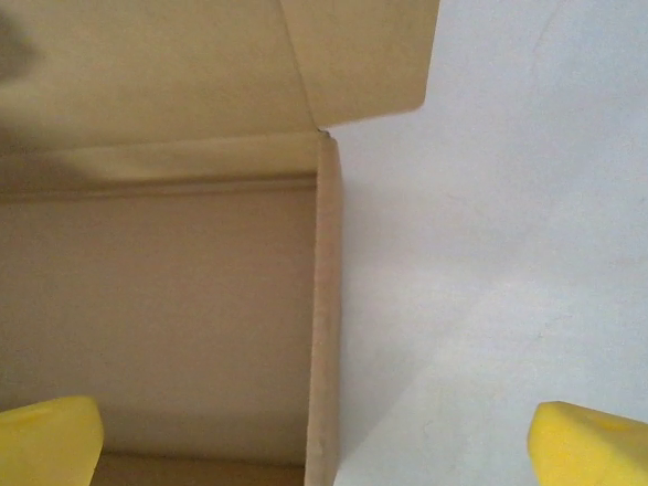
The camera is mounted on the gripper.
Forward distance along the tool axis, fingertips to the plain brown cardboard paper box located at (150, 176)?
About 0.181 m along the axis.
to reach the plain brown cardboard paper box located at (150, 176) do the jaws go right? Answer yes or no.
no
